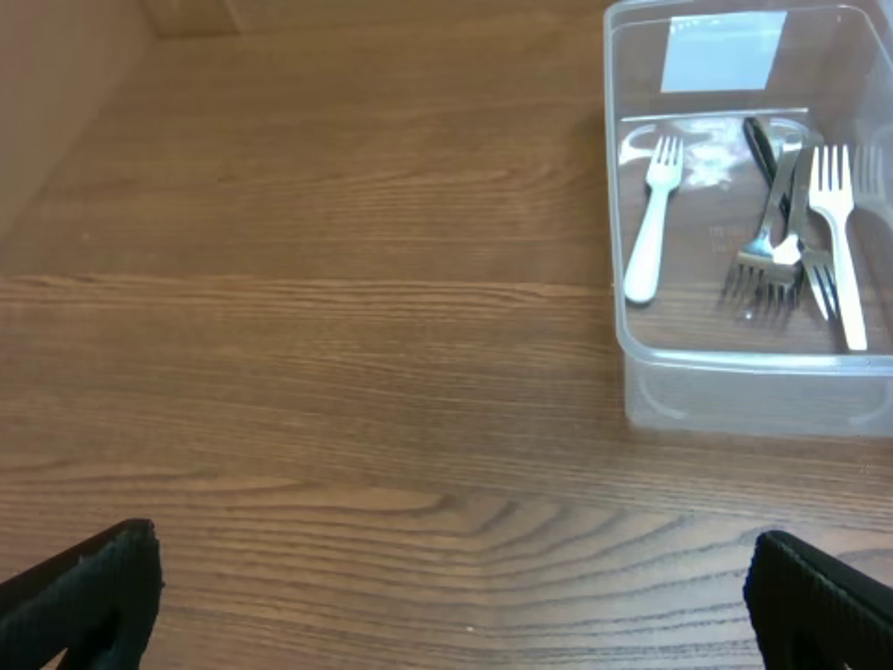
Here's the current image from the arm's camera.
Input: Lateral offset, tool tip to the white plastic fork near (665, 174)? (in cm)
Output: right: 15.8 cm
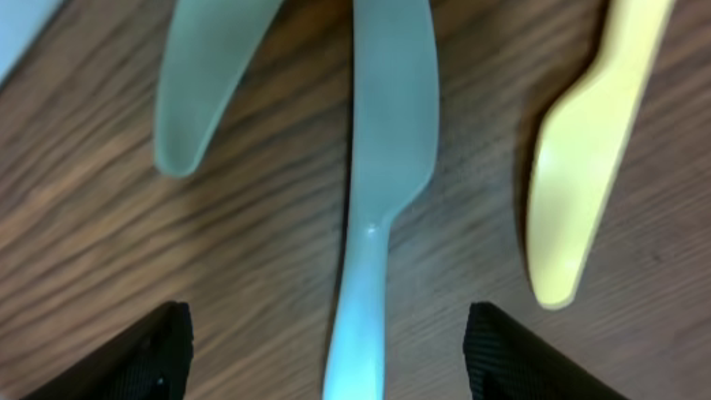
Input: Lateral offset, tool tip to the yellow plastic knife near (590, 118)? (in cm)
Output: right: 6.9 cm
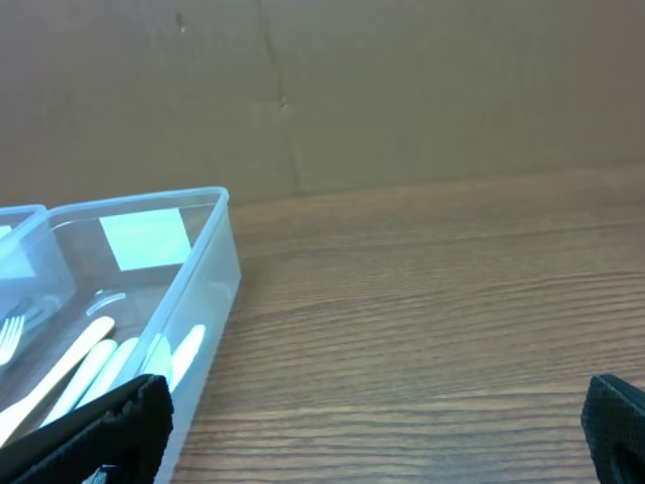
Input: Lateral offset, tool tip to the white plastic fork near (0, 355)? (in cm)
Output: left: 32.7 cm
